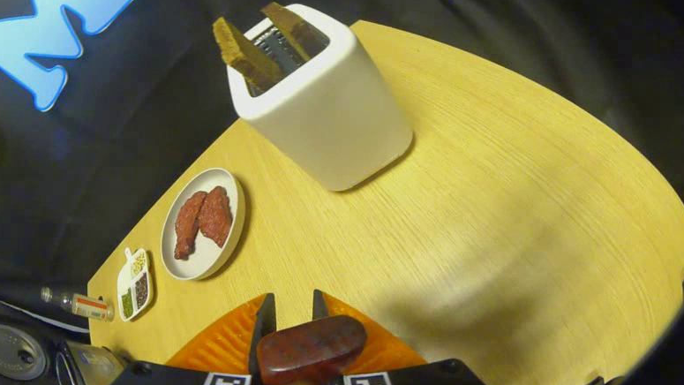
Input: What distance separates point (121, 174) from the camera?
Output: 503 mm
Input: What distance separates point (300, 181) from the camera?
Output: 366 mm
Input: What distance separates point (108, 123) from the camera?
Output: 420 mm
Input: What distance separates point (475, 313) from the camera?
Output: 200 mm
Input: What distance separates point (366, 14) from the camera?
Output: 564 mm
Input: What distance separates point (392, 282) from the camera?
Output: 250 mm
